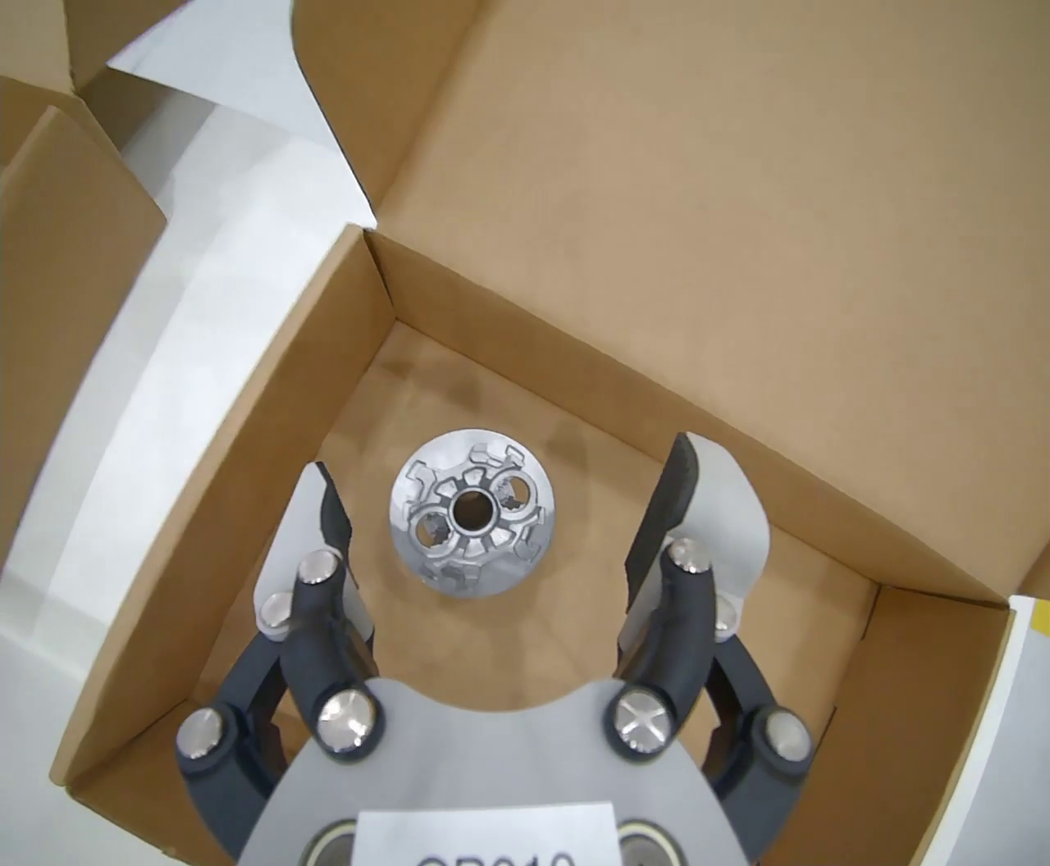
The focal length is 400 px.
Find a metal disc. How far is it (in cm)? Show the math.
Position in the image: (426, 503)
Edges: (472, 429), (472, 597)
Apparent span = 597 - 429 = 168 px
Actual span ≈ 5.8 cm
Depth = focal length * actual span / apparent span = 400 * 5.8 / 168 = 13.8 cm
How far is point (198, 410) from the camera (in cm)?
19.1
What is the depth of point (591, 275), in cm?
12.9
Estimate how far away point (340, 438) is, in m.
0.189
